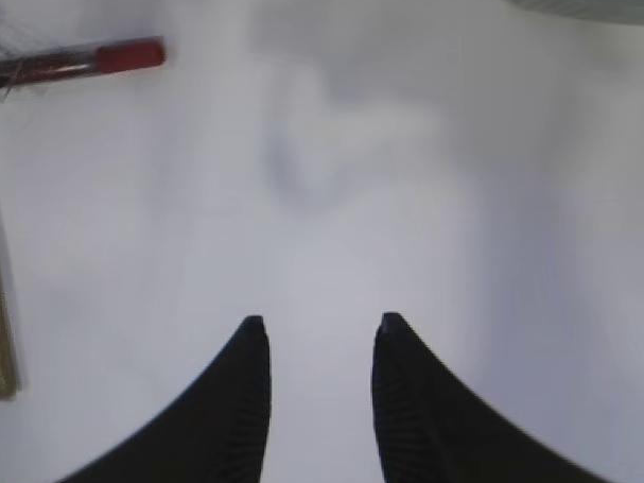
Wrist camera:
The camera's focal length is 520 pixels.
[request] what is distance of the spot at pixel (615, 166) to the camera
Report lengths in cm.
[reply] Depth: 26 centimetres.
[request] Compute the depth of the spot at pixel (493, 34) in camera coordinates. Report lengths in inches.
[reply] Approximately 10 inches.
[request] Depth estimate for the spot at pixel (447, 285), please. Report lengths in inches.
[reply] 11 inches.
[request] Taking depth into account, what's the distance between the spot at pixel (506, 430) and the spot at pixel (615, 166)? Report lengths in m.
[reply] The distance is about 0.23 metres.
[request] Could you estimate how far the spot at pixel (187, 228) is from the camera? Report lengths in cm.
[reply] Close to 29 centimetres.
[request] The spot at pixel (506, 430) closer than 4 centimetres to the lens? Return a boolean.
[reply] False
